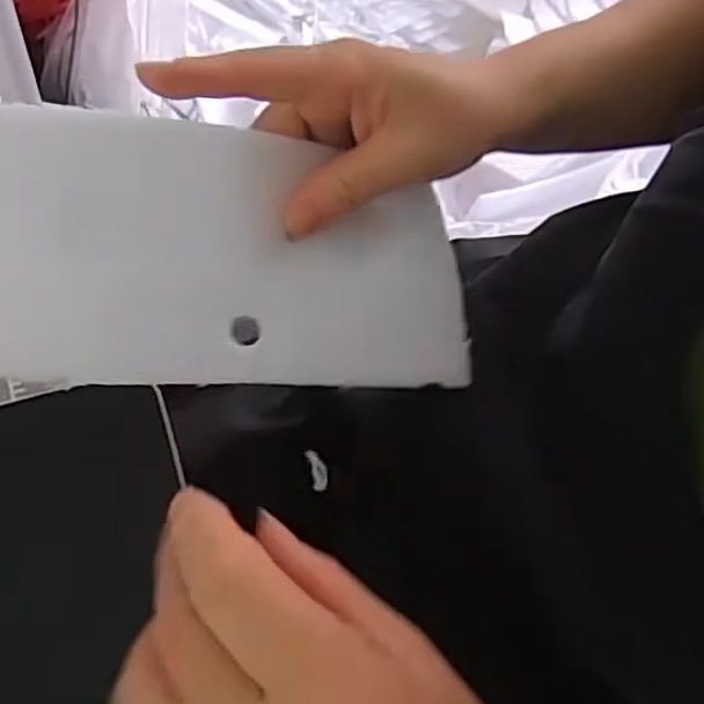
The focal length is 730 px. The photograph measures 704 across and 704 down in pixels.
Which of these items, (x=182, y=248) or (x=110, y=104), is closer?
(x=182, y=248)

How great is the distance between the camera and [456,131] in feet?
0.940

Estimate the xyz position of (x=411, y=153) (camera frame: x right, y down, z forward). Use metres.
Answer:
(0.021, -0.076, 0.277)

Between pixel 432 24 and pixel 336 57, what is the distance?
519 mm

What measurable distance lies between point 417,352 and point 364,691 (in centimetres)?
15.4

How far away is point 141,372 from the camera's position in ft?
0.843

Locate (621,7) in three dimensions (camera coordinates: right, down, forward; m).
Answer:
(0.127, -0.166, 0.355)

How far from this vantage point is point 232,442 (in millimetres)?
308

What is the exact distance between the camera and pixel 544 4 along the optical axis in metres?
0.761

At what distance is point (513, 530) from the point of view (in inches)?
11.77

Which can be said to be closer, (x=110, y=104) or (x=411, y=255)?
(x=411, y=255)

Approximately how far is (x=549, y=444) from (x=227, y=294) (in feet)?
0.472

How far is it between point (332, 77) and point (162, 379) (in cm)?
12.8

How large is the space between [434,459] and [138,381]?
12.9cm

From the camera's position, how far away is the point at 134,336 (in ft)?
0.846

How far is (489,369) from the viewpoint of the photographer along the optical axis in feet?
1.122

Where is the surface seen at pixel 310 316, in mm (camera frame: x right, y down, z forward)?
(-17, -14, 284)

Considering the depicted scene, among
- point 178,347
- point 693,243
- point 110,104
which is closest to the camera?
point 693,243

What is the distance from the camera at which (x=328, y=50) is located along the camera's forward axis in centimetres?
26.1

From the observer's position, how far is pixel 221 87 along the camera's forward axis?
251 millimetres

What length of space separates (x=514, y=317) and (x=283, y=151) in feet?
0.489

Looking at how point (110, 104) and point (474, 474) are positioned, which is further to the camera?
point (110, 104)

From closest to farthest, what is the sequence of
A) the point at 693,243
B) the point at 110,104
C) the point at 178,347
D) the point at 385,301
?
the point at 693,243
the point at 178,347
the point at 385,301
the point at 110,104
